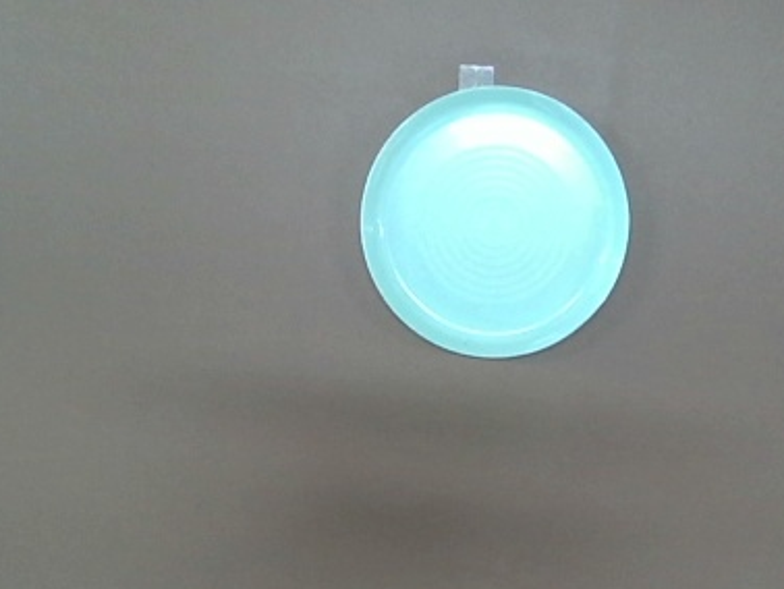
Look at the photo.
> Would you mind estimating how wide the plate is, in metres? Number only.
0.185
